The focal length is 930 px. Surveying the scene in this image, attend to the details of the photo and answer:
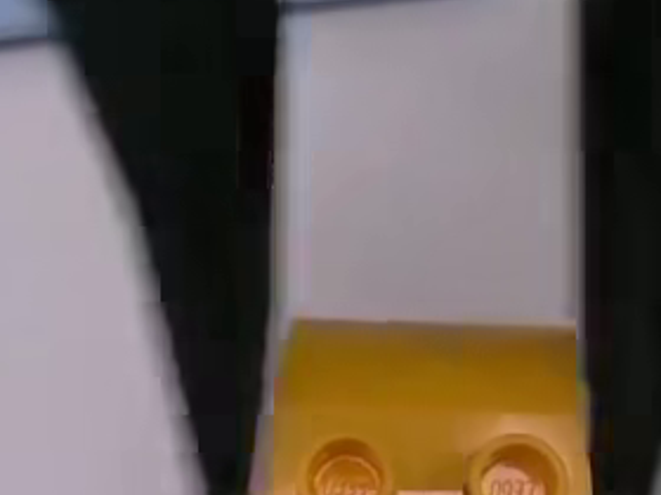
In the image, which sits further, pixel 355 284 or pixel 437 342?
pixel 355 284

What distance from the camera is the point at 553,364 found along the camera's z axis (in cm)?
9.6

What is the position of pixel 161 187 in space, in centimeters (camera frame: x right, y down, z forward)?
(-1.4, -0.5, 8.1)

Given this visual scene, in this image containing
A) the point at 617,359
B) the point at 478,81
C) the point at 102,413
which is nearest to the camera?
the point at 617,359

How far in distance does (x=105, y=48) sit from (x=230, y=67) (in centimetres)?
1.0

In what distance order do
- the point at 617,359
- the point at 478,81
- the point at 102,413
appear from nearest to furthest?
the point at 617,359 → the point at 102,413 → the point at 478,81

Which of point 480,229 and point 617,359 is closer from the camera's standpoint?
point 617,359

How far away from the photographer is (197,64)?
0.256 feet

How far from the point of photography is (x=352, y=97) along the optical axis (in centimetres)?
40.5

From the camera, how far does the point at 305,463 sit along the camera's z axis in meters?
0.089

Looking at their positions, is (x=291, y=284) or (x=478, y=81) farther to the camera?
(x=478, y=81)

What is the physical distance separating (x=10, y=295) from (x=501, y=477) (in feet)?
1.016

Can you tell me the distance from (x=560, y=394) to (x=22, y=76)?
15.72 inches

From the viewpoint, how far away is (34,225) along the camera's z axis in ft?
1.266

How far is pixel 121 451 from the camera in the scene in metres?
0.318

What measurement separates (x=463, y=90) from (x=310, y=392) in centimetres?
32.1

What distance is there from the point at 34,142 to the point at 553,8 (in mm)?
241

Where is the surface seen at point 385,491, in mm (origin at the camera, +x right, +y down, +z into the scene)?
(5, 23, 86)

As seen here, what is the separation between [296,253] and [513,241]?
8.3 cm

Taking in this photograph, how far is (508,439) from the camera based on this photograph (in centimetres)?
8.8

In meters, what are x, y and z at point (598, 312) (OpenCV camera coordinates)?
(0.027, 0.007, 0.091)

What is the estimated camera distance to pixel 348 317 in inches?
13.27

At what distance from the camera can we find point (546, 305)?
0.328m
